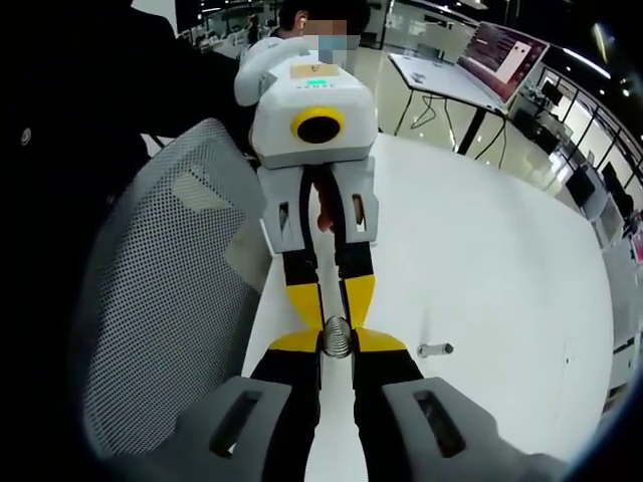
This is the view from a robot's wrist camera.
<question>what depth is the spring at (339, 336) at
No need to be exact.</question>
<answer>4 in</answer>
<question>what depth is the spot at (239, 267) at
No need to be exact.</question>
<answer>10 in</answer>
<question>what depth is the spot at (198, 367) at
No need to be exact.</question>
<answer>7 in</answer>
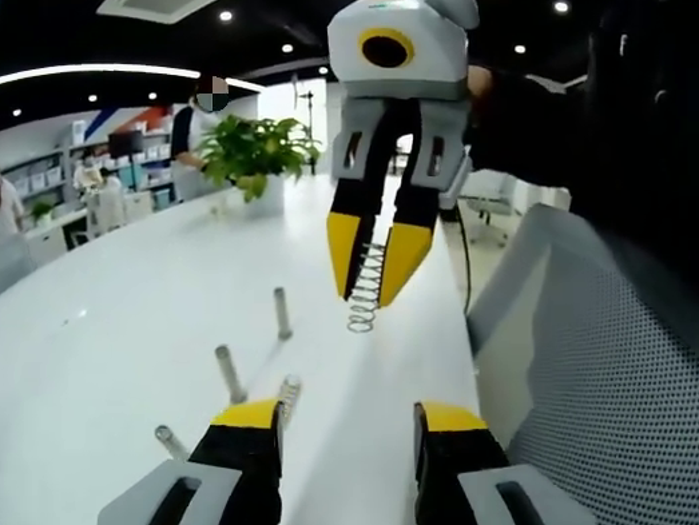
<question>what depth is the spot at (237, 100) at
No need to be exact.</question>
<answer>186 in</answer>
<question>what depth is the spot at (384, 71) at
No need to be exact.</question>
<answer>5 in</answer>
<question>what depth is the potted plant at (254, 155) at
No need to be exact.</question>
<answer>29 in</answer>
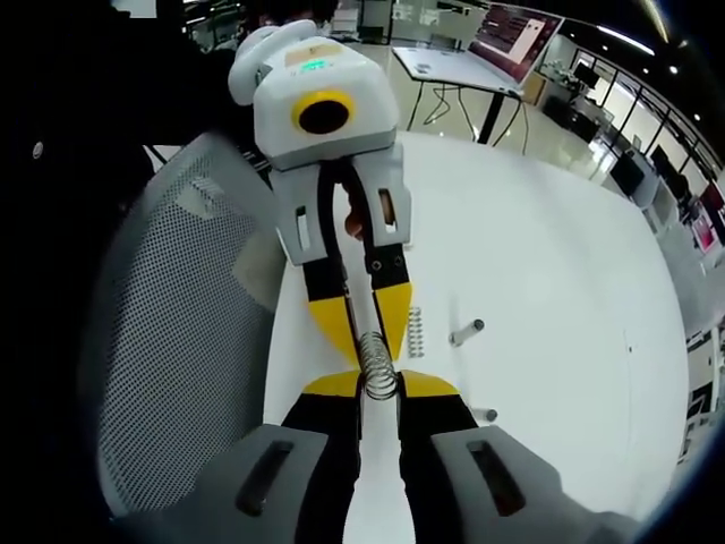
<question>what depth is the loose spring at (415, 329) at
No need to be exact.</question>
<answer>10 in</answer>
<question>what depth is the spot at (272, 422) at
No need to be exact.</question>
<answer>7 in</answer>
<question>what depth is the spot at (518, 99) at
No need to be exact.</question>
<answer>14 in</answer>
